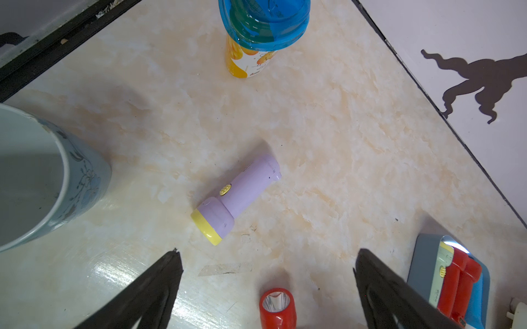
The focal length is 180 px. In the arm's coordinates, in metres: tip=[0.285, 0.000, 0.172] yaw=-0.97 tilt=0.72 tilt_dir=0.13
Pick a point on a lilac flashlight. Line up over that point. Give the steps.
Lilac flashlight: pixel (215, 215)
Where the gripper would land: (226, 224)
Gap right in the picture ≈ -0.013 m
Gap up in the picture ≈ 0.009 m
Picture right, in the arm's axes = (cos(yaw), sin(yaw)) = (cos(-0.97), sin(-0.97)) = (0.565, -0.825)
Picture up, in the arm's axes = (-sin(yaw), cos(yaw)) = (0.825, 0.565)
Move = gap right * picture right + gap up * picture up = -0.013 * (0.565, -0.825) + 0.009 * (0.825, 0.565) = (0.000, 0.016) m
Goal = tip + move = (0.285, 0.000) + (0.000, 0.016) = (0.285, 0.016) m
Distance to move = sqrt(0.000^2 + 0.016^2) = 0.016 m
Already lined up (within 0.02 m)? 0.016 < 0.02, so yes
